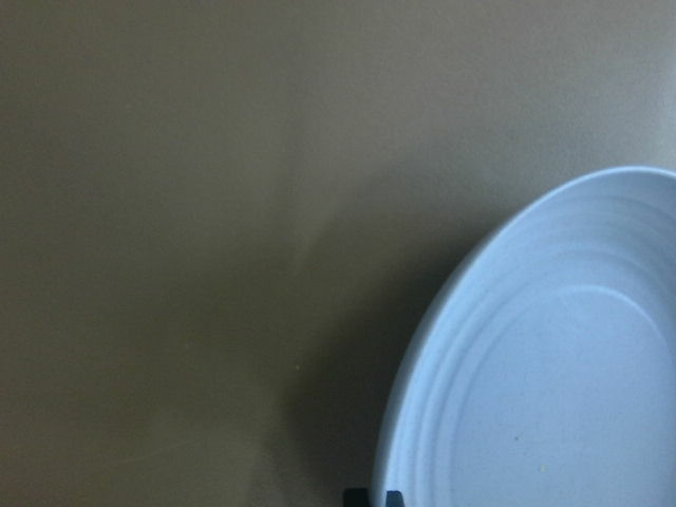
distance camera to pixel [205, 295] - 152 millimeters
camera range to pixel [118, 58] - 142 millimeters
measured distance pixel [118, 58] to pixel [371, 339] - 117 millimeters
farther from viewpoint pixel [371, 339] vs pixel [586, 360] - Pixel [586, 360]
